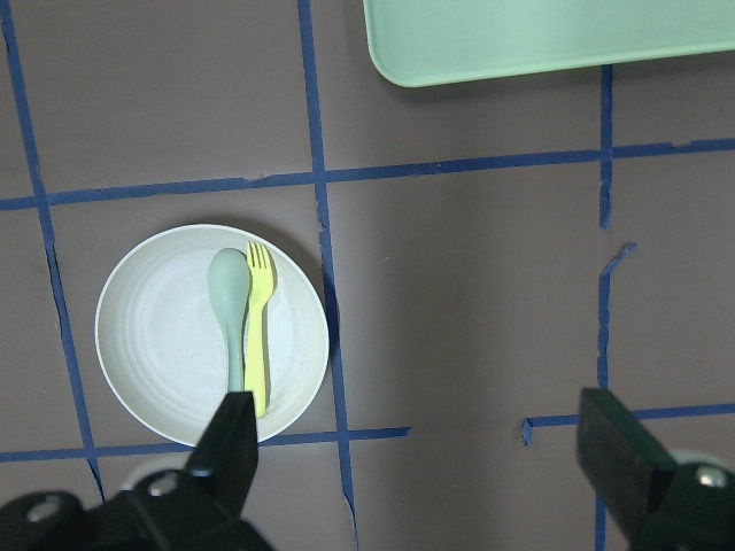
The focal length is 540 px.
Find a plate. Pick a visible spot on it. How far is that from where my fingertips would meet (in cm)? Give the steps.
Where the fingertips would meet: pixel (415, 404), depth ≈ 15.9 cm
Plate: pixel (162, 355), depth ≈ 48.5 cm
Forward = object depth - fingertip depth = 48.5 - 15.9 = 32.6 cm
Right of the fingertips ≈ -20.5 cm
Down from the fingertips ≈ 3.5 cm
Distance = √(forward² + right² + down²) = √(32.6² + (-20.5)² + 3.5²) = 38.7 cm
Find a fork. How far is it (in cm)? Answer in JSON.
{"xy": [258, 258], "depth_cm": 45.7}
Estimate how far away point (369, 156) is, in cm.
44.8
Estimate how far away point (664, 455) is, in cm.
11.0
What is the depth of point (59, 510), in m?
0.093
